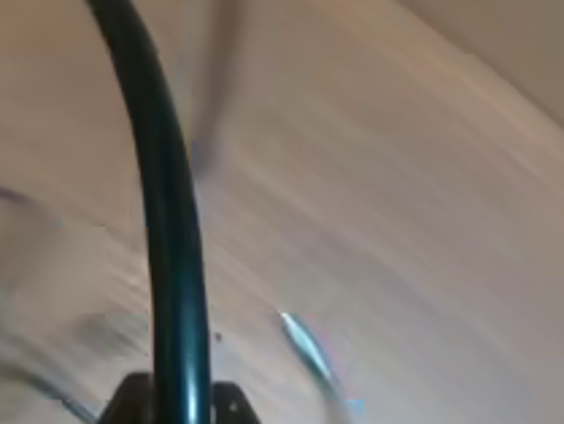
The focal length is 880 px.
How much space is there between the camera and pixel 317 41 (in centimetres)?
58.8

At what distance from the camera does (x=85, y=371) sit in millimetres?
488

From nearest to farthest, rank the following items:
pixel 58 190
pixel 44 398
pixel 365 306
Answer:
pixel 44 398, pixel 58 190, pixel 365 306

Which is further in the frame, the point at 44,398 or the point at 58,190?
the point at 58,190

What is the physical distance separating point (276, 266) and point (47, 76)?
18.1 cm

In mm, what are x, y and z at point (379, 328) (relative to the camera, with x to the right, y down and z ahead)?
(56, 68, 547)

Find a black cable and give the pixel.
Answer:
[138, 109]

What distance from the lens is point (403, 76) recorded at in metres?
0.60

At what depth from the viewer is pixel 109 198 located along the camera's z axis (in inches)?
20.32

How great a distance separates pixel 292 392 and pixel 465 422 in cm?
10.7

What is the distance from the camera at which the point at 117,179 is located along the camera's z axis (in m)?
0.52

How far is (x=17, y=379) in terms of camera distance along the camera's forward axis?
475 millimetres

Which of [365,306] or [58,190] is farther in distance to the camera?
[365,306]

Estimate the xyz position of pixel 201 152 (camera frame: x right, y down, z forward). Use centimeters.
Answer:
(-5.1, -3.7, 54.2)

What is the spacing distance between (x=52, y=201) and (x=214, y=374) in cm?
13.6

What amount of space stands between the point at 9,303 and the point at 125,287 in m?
0.07

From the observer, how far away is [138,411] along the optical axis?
8.5 centimetres

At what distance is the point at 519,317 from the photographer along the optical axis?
1.896 feet
